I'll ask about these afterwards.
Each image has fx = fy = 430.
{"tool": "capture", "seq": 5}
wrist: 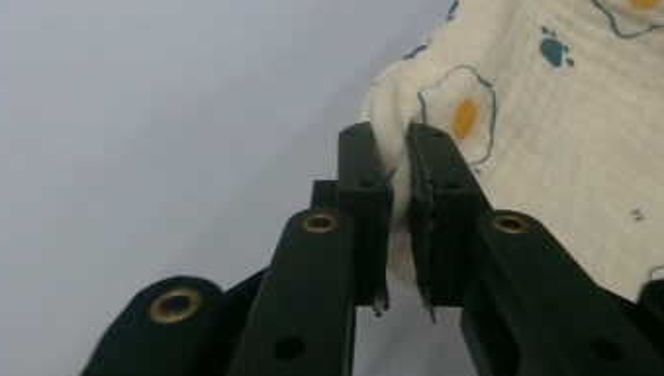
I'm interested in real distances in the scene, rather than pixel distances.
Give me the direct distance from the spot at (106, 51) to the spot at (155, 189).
Roughly 3.1 in
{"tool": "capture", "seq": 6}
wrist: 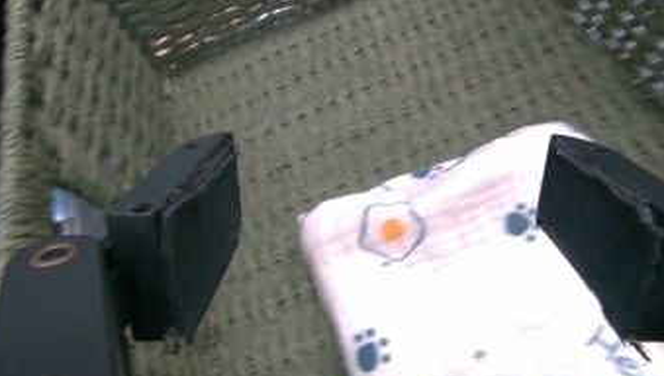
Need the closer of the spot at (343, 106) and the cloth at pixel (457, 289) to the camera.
The cloth at pixel (457, 289)
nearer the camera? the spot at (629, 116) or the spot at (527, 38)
The spot at (629, 116)
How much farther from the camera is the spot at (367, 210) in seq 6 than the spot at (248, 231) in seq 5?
1.3 in
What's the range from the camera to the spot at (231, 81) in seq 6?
Roughly 11.0 in
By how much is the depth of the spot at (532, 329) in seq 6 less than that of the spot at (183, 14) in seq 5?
1.9 in
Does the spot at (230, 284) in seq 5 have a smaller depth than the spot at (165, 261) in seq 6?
No
